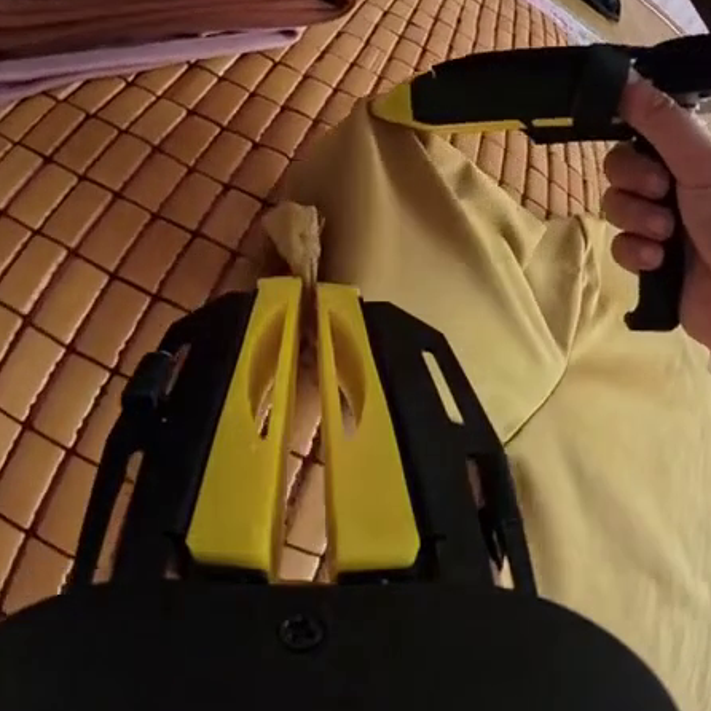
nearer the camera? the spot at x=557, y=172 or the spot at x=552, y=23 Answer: spot at x=557, y=172
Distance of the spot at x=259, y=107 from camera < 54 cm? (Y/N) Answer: Y
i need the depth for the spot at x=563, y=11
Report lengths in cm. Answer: 66.3
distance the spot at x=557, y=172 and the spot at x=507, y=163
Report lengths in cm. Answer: 7.4
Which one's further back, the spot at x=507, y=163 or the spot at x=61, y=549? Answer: spot at x=507, y=163
